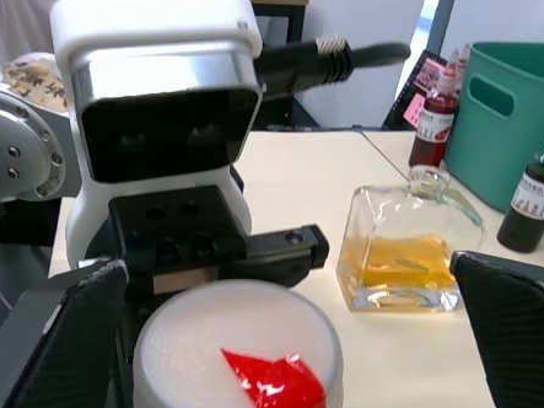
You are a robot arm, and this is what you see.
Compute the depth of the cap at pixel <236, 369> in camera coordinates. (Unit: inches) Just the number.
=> 3.3
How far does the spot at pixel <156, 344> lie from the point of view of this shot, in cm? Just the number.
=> 9.1
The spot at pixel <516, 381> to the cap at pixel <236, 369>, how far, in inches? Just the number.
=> 1.9
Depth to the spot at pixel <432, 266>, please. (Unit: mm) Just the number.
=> 375
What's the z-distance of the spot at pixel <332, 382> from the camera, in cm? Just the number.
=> 8.6
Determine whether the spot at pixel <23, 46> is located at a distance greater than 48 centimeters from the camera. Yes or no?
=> Yes.
